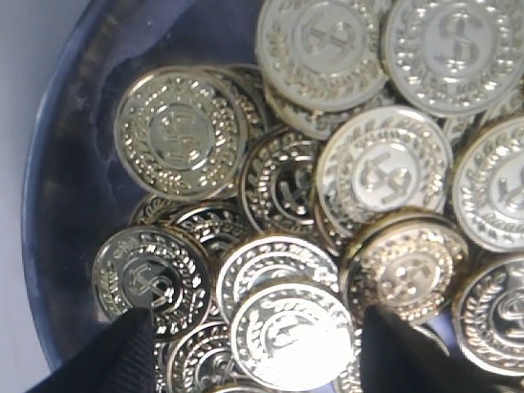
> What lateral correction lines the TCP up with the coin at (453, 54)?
Should be 4.5 centimeters right.
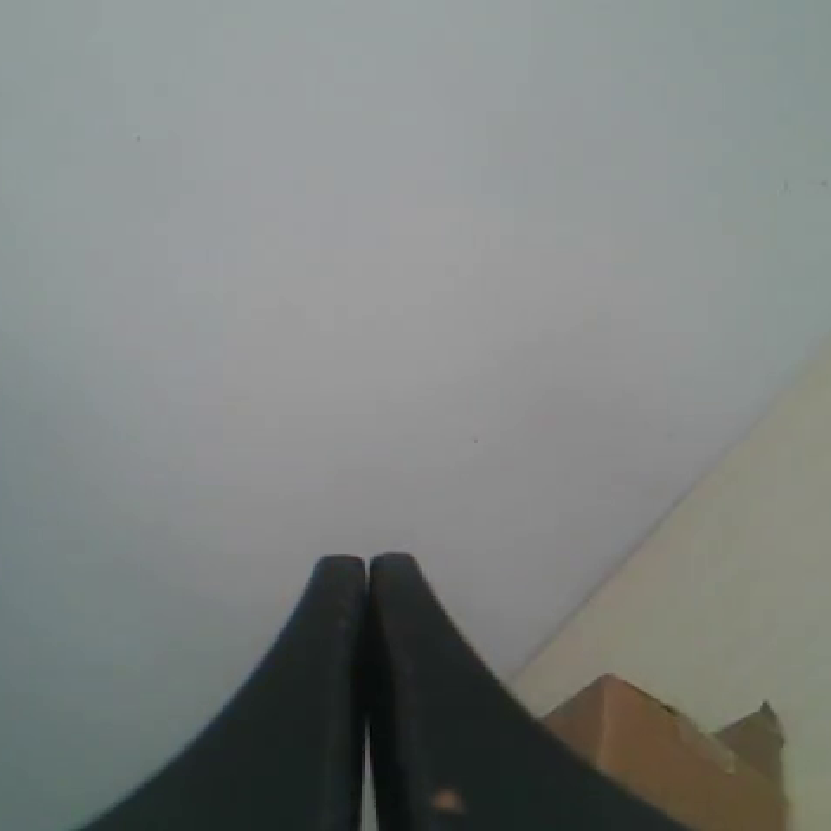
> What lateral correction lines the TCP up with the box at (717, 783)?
Should be 16.2 centimeters right.
